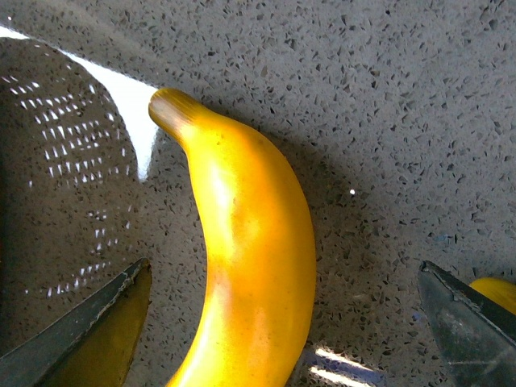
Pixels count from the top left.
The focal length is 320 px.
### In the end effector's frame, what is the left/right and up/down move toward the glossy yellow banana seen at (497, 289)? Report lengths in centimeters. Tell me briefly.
Move the gripper 7.2 cm right and 1.0 cm down.

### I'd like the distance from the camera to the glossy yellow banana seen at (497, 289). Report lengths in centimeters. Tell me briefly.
Roughly 10.6 cm from the viewpoint.

